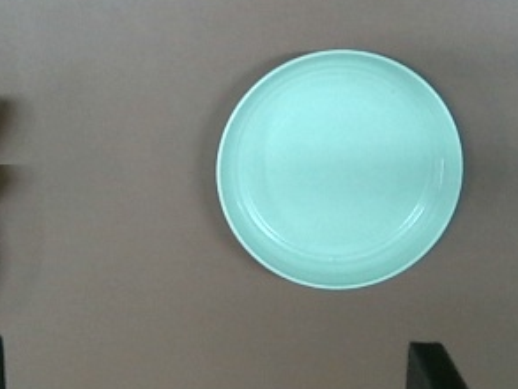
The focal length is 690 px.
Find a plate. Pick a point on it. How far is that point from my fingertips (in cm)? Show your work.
Where the fingertips would meet: pixel (206, 381), depth ≈ 16.4 cm
Plate: pixel (338, 168), depth ≈ 57.1 cm
Forward = object depth - fingertip depth = 57.1 - 16.4 = 40.7 cm
Right of the fingertips ≈ 8.4 cm
Down from the fingertips ≈ -2.4 cm
Distance = sqrt(forward^2 + right^2 + down^2) = sqrt(40.7^2 + 8.4^2 + (-2.4)^2) = 41.6 cm
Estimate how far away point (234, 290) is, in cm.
59.6
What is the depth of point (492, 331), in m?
0.60
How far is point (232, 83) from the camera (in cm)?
56.7
